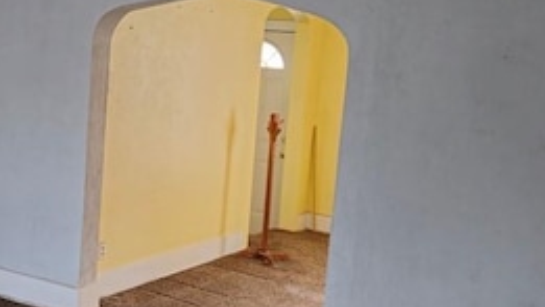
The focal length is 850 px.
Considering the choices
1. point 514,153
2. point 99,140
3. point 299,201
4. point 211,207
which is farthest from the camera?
point 299,201

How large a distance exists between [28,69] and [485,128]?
102 inches

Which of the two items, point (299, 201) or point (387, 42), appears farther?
point (299, 201)

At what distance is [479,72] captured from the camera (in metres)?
3.82

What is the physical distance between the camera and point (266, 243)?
682 centimetres

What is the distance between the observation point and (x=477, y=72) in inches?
150

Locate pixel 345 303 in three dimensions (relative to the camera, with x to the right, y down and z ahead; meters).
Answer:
(0.34, 0.72, 4.15)

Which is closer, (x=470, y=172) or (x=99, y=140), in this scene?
(x=470, y=172)

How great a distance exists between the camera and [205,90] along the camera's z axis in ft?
20.3

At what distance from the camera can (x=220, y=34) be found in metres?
6.28

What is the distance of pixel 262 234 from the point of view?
725cm

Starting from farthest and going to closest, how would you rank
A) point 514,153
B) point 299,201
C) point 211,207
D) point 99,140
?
point 299,201, point 211,207, point 99,140, point 514,153

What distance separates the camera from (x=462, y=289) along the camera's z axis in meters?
3.92

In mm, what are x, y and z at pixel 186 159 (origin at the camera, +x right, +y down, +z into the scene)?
(-617, 45, 6092)

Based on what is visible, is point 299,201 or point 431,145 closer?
point 431,145

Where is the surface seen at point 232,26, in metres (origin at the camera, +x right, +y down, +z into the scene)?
(-0.30, -0.96, 6.42)

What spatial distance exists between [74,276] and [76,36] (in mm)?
1391

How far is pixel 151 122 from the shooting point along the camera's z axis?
5.65 m

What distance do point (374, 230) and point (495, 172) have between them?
0.60m

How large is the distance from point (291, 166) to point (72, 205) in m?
3.41

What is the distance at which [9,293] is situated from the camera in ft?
16.4

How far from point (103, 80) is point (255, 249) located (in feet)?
8.62

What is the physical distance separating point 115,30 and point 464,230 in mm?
2347
